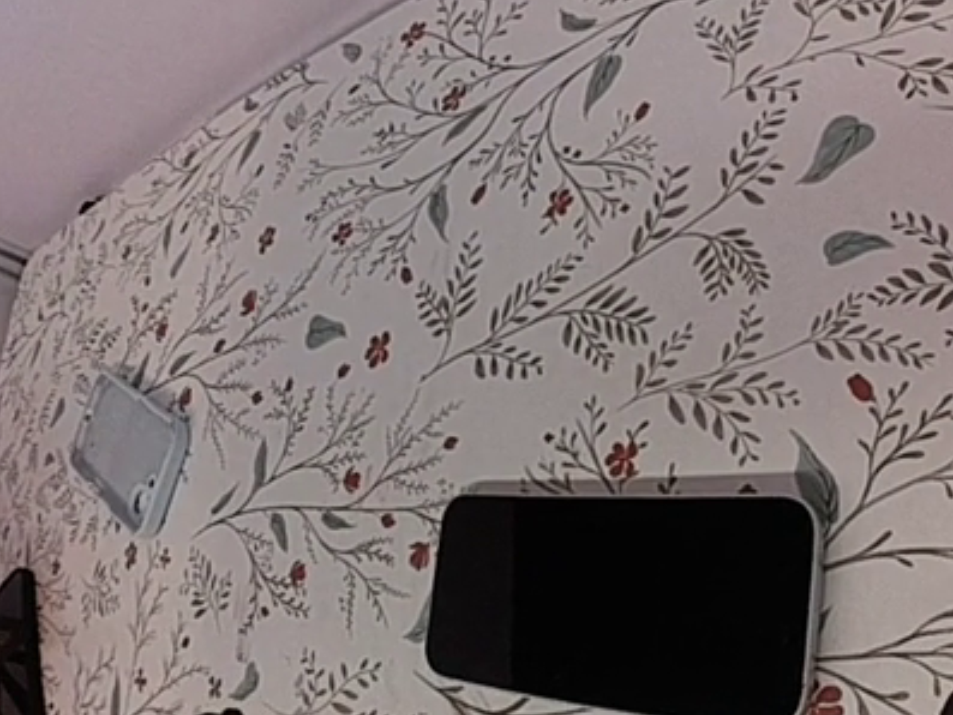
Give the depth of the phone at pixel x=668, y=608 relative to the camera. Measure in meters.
Approximately 0.241 m.
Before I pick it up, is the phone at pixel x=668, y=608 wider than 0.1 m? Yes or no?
no
